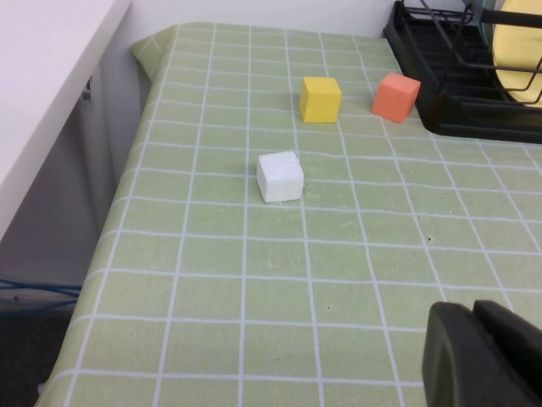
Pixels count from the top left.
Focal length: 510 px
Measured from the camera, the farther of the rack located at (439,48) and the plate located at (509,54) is the rack.
